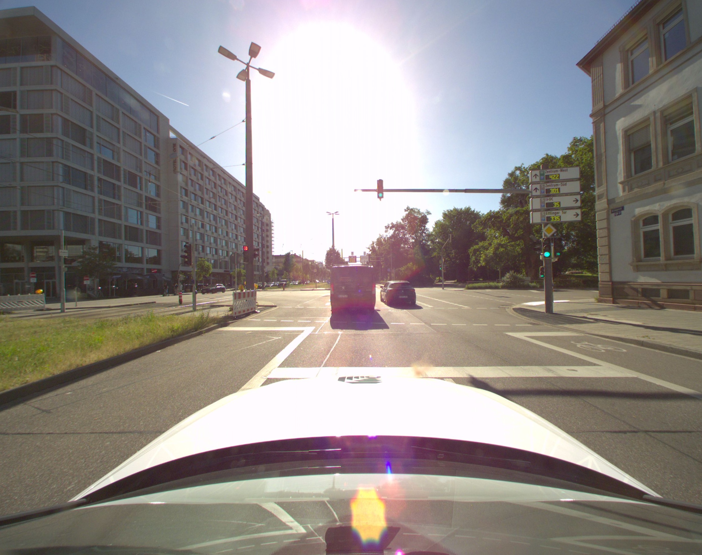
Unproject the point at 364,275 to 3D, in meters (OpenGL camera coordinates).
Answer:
(0.38, 0.03, -11.44)

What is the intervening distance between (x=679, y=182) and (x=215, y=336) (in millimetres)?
16848

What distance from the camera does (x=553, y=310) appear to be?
1145 centimetres

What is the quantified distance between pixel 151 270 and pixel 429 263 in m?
54.4

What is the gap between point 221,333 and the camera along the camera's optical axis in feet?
25.8

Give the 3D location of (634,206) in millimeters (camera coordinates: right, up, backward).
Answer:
(12026, 2947, -11333)

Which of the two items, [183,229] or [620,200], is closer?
[620,200]

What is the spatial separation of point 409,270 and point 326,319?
3836cm

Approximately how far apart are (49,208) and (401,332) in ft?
162

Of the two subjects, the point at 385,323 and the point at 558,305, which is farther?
the point at 558,305

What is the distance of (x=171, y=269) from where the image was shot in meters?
52.9

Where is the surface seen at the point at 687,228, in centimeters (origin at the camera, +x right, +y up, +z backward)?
(1234, 174, -977)

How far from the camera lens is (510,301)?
53.7 ft

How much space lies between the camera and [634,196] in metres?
11.3

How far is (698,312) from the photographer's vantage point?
8934mm

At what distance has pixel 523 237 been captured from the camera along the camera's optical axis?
38.5 metres

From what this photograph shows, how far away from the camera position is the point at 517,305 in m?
14.2

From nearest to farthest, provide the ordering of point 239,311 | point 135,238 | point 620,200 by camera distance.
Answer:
point 239,311, point 620,200, point 135,238

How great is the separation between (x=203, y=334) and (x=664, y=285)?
55.2 ft

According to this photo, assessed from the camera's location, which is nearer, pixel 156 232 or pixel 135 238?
pixel 135 238

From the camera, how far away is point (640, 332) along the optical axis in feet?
21.9

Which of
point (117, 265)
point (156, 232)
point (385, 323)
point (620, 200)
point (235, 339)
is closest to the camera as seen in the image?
point (235, 339)

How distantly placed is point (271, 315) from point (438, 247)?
194 ft
